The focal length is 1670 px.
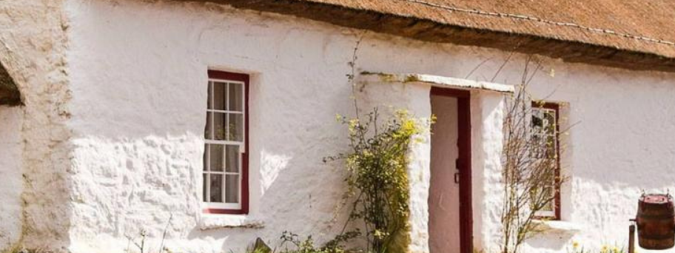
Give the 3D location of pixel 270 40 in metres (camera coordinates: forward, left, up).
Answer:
(14.77, 0.59, 0.76)

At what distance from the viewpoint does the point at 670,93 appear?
19601 millimetres

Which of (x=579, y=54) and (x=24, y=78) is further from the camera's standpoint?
(x=579, y=54)

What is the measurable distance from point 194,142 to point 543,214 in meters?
5.03

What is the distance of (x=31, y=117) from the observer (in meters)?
13.4

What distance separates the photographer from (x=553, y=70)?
17.8 m

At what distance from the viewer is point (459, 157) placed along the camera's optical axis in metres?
16.8

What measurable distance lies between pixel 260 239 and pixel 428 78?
2.35m

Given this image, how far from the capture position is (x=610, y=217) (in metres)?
18.6

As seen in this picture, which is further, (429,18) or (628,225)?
(628,225)

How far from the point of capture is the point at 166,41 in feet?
45.6

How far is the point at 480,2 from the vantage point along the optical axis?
55.0ft

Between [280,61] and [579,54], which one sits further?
[579,54]

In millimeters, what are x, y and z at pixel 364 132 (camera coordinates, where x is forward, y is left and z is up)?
(15541, -250, -58)

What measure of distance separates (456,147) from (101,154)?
15.2ft

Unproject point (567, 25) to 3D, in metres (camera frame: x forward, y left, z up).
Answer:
(17.49, -2.39, 1.05)

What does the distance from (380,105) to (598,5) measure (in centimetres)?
440

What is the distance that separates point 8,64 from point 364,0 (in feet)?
11.2

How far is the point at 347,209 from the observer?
15.6 metres

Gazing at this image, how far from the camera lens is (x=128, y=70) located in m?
13.6

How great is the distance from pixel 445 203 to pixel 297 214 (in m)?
2.34
